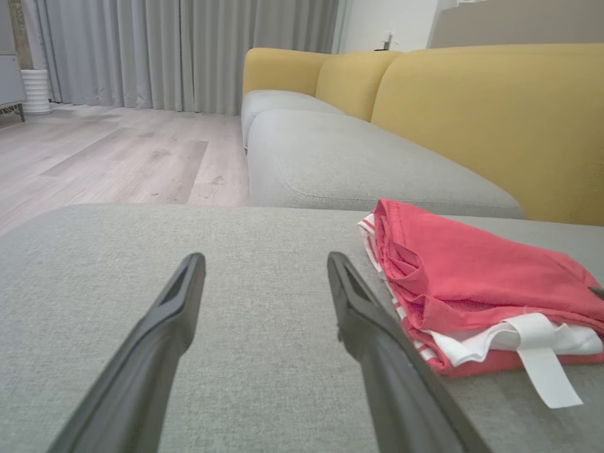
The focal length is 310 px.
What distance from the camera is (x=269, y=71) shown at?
255.6 centimetres

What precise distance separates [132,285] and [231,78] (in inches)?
138.48

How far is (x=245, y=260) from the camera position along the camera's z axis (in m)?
0.281

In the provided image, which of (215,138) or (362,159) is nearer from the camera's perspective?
(362,159)

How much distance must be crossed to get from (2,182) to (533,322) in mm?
1752

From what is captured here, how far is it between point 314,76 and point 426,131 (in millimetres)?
1710

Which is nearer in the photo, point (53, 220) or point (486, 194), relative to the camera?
point (53, 220)

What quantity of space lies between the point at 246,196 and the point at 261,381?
1.241 metres

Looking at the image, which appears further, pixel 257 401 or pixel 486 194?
pixel 486 194

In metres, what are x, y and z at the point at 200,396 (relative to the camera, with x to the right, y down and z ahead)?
(-0.056, 0.094, 0.160)

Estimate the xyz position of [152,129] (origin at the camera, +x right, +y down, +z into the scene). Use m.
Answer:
(-1.190, -0.776, 2.344)

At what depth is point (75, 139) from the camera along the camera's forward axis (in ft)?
6.084

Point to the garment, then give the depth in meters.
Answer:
(480,277), 0.246 meters

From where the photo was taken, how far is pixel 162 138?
2.125 metres

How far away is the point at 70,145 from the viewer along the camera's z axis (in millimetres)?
1724

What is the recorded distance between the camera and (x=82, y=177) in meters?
1.322

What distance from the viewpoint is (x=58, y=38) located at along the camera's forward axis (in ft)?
8.977

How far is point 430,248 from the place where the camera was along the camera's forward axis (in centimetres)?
26.0
